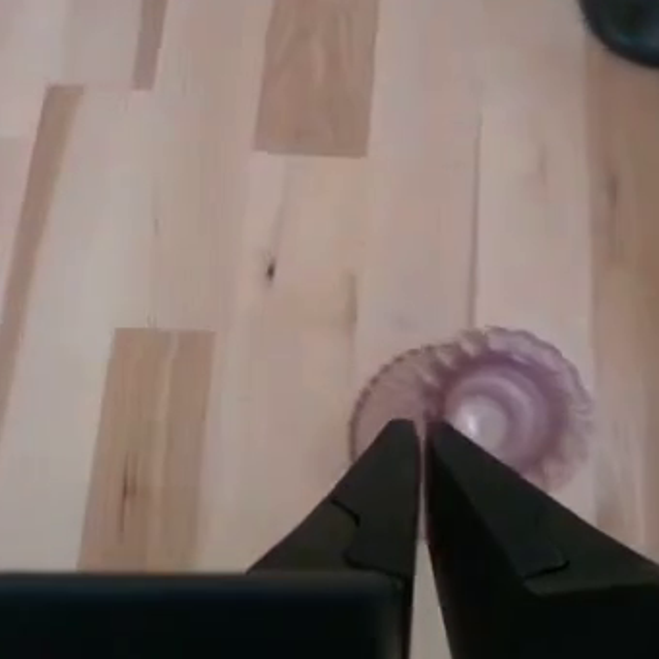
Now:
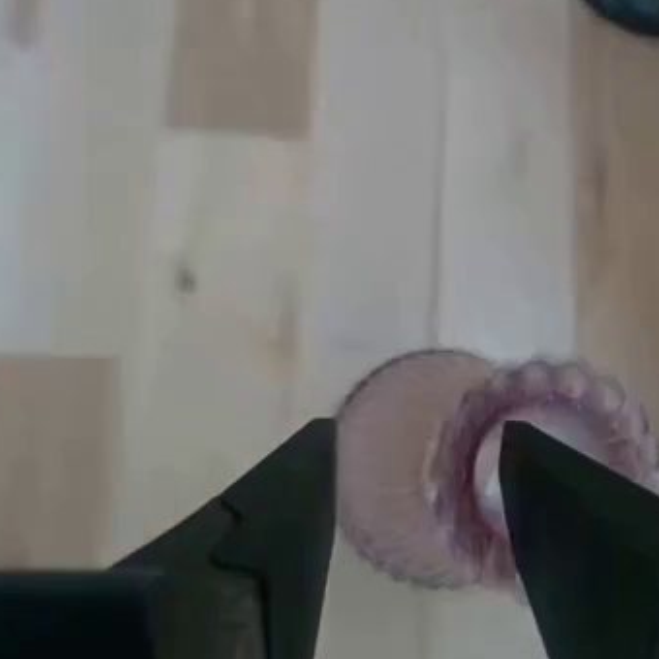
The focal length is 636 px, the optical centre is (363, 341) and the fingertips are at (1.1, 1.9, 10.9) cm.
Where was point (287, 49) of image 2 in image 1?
[351, 85]
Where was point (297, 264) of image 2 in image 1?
[358, 258]
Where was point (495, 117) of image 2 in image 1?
[522, 136]
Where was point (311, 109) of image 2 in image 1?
[370, 132]
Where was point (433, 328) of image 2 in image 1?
[471, 310]
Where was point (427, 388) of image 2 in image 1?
[466, 359]
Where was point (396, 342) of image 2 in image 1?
[439, 321]
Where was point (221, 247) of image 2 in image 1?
[297, 244]
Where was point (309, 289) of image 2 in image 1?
[367, 278]
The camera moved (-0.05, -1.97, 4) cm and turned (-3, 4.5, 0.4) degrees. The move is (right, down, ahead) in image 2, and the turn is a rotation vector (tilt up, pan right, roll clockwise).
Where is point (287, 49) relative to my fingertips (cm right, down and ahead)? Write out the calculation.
Match in image 1: (351, 85)
Lens distortion: small, but the shift is too small to rely on once the turn is undone
Depth ≈ 20.4 cm
Right of the camera = (x - centre x) * depth / focal length = (287 - 363) * 20.4 / 636 = -2.4 cm
Down from the camera = (y - centre y) * depth / focal length = (49 - 341) * 20.4 / 636 = -9.4 cm
From the fingertips = (right, down, depth) - fingertips = (-2.4, -9.4, 20.4) - (1.1, 1.9, 10.9) = (-3.5, -11.3, 9.5) cm
Between the fingers? no
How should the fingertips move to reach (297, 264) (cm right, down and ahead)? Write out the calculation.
Match in image 1: (358, 258)
Lens distortion: small
With the camera's turn undone = (358, 258) rotated by (3, -4.5, -0.4) degrees = (307, 224)
Disparity in y = 224 - 264 = -40 px
Pixels from centre = 224 - 341 = -117 px
Depth = (focal length * move down - pixels from centre * move ahead) / disparity = (636 * (-1.97) - (-117) * 4) / (-40) = (-1252.92 - (-468)) / (-40) = -784.92 / (-40) = 19.6 cm
Right of the camera = (x - centre x) * depth / focal length = (297 - 363) * 19.6 / 636 = -2.0 cm
Down from the camera = (y - centre y) * depth / focal length = (264 - 341) * 19.6 / 636 = -2.4 cm
From the fingertips = (right, down, depth) - fingertips = (-2.0, -2.4, 19.6) - (1.1, 1.9, 10.9) = (-3.1, -4.3, 8.7) cm
Between the fingers? no
